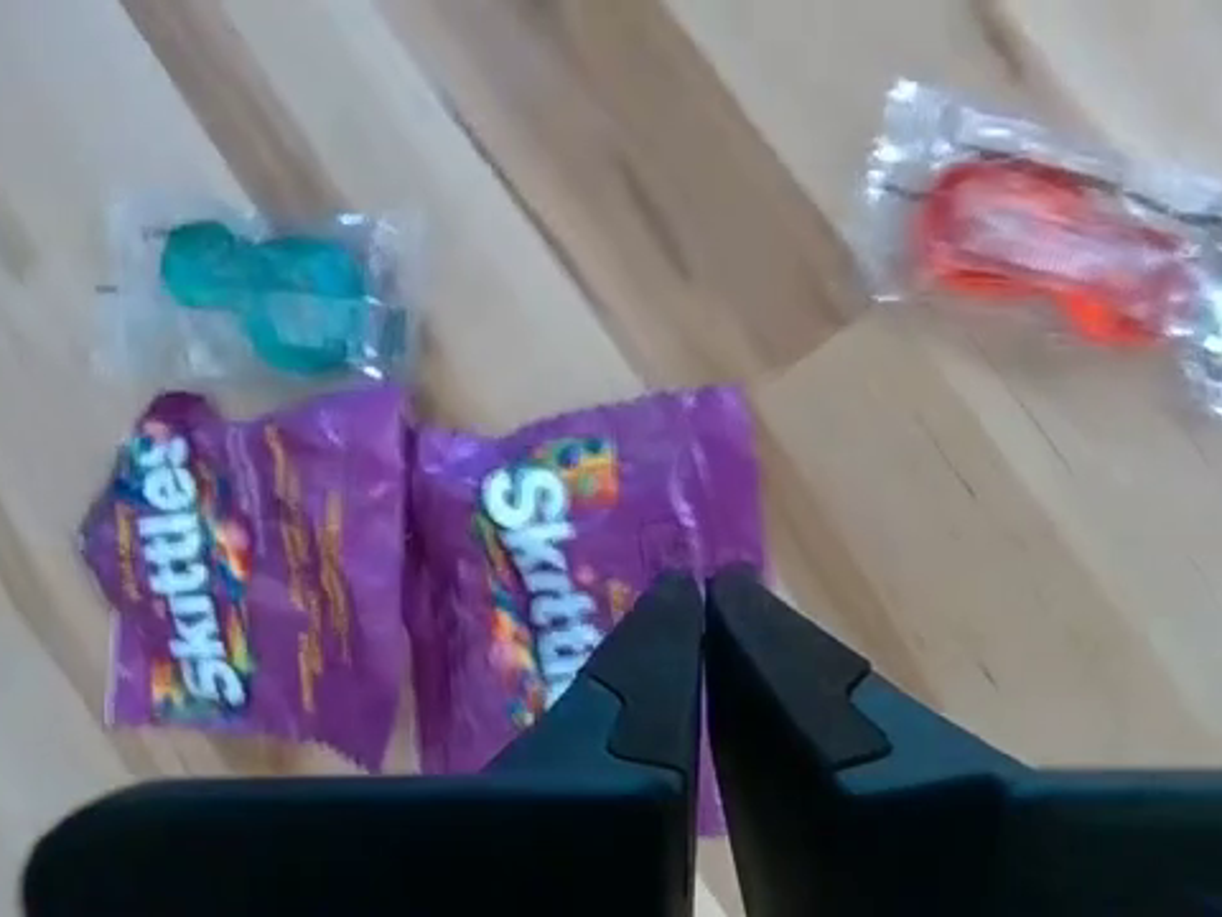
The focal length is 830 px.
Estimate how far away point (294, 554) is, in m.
0.162
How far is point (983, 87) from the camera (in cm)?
14.1
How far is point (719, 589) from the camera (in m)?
0.095
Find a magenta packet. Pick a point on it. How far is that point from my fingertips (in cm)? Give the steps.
Where the fingertips would meet: at (704, 602), depth ≈ 10.9 cm
Magenta packet: at (243, 531), depth ≈ 16.4 cm
Ahead = object depth - fingertip depth = 16.4 - 10.9 = 5.5 cm
Right of the fingertips ≈ -8.6 cm
Down from the fingertips ≈ -0.5 cm
Straight-line distance = sqrt(ahead^2 + right^2 + down^2) = sqrt(5.5^2 + (-8.6)^2 + (-0.5)^2) = 10.2 cm
